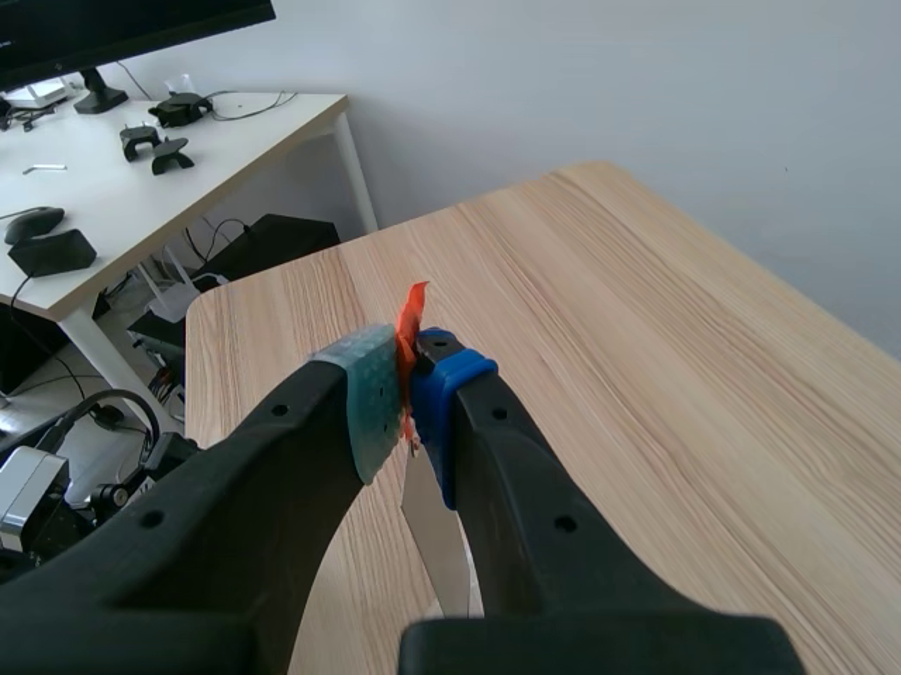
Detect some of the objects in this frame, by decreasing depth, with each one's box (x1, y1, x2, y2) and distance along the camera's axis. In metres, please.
- black plastic part: [75, 68, 128, 115]; 1.314 m
- black plastic part: [148, 93, 214, 128]; 1.130 m
- black plastic part: [120, 125, 162, 162]; 1.055 m
- black plastic part: [152, 139, 194, 176]; 0.986 m
- black computer mouse: [4, 207, 65, 245]; 0.874 m

